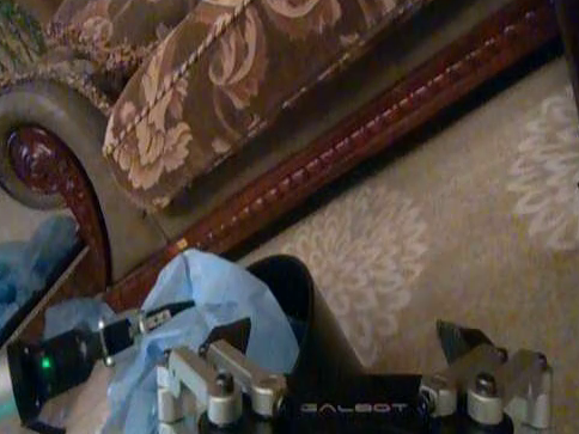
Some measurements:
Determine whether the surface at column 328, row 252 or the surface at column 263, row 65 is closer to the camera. The surface at column 263, row 65.
